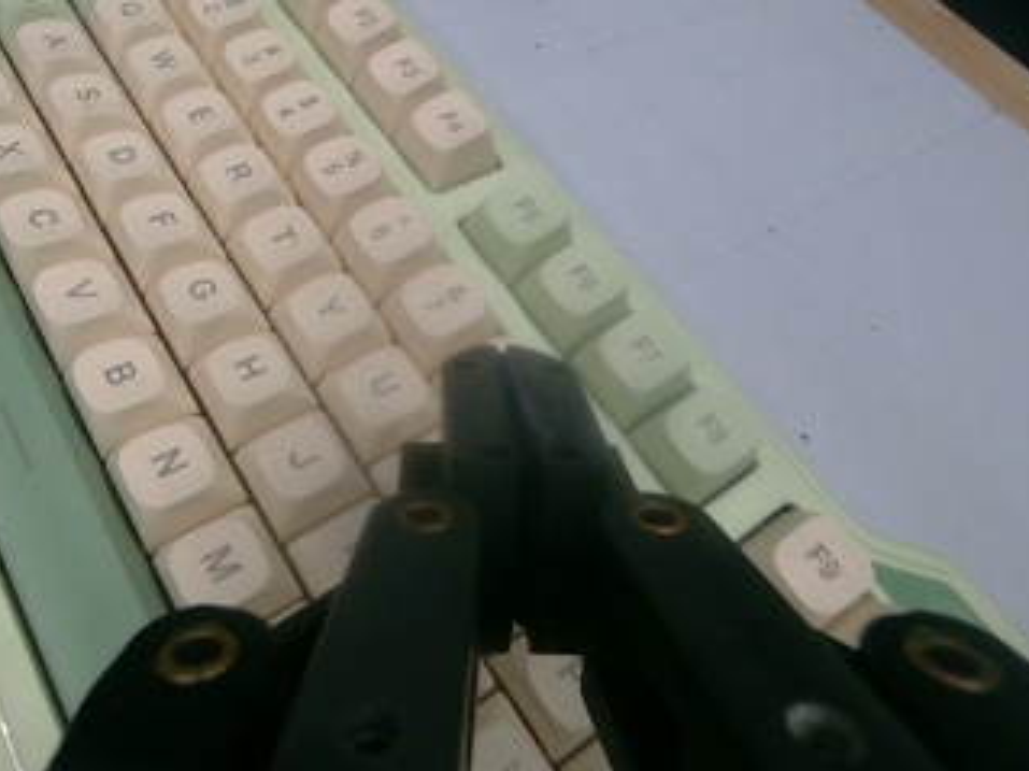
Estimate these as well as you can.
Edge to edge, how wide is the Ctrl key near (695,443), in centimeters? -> I'd estimate 1.9 cm.
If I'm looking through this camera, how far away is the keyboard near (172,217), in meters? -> 0.136 m from the camera.
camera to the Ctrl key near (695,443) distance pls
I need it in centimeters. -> The depth is 12.5 cm.
